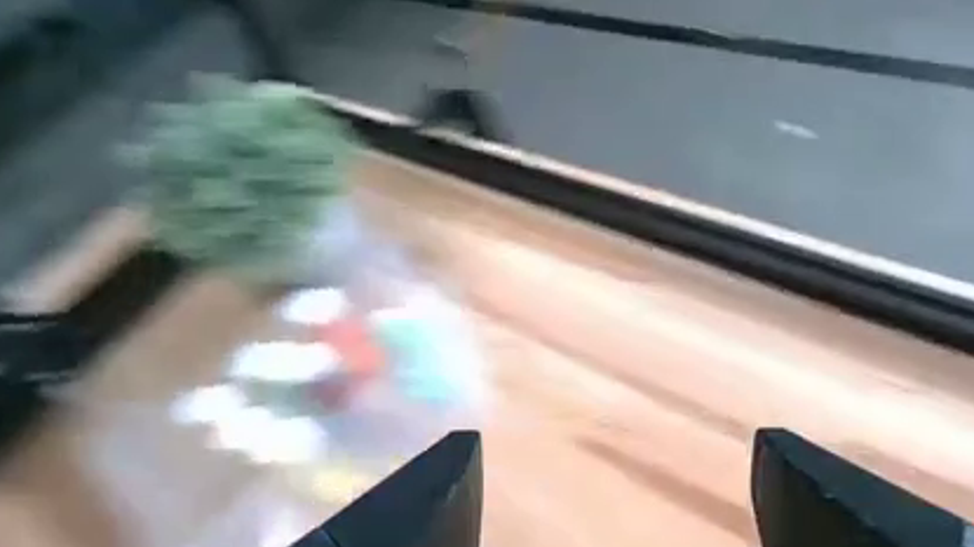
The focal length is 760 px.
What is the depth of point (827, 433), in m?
0.37
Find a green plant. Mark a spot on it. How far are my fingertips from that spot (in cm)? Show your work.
Where the fingertips would meet: at (630, 456), depth ≈ 10.9 cm
Green plant: at (245, 151), depth ≈ 49.1 cm
Forward = object depth - fingertip depth = 49.1 - 10.9 = 38.2 cm
Right of the fingertips ≈ -21.3 cm
Down from the fingertips ≈ -13.2 cm
Straight-line distance = √(forward² + right² + down²) = √(38.2² + (-21.3)² + (-13.2)²) = 45.7 cm
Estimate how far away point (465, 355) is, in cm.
42.2
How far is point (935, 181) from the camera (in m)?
1.56
